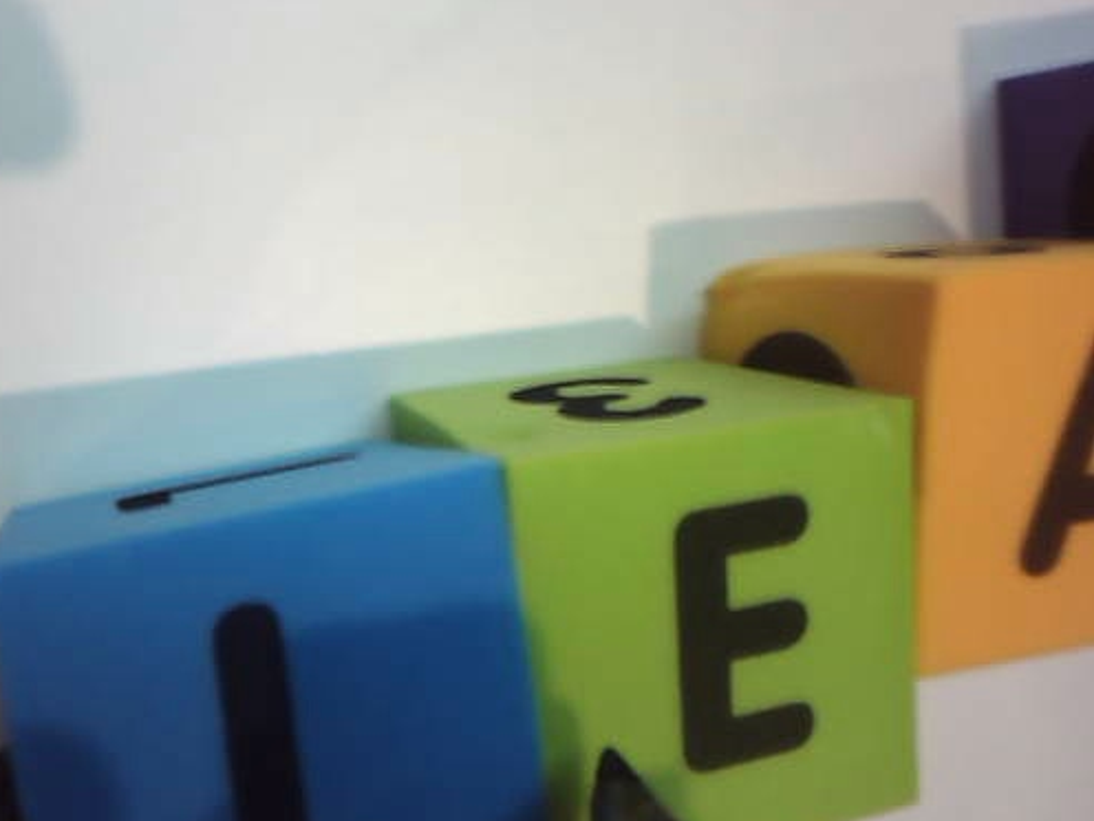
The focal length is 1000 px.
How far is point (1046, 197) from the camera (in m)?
0.161
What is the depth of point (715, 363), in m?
0.156
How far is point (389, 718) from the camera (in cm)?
9.9
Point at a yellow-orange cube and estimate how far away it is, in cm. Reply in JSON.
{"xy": [971, 327], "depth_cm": 11.5}
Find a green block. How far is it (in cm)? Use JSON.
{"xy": [726, 504], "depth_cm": 11.0}
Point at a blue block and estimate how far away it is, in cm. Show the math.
Pixel: (265, 680)
Opposite edges: (12, 738), (526, 667)
Size in the image = sqrt((526 - 12)^2 + (738 - 667)^2) = 519 px
Real size ≈ 4.9 cm
Depth = focal length * real size / size in the image = 1000 * 4.9 / 519 = 9.4 cm
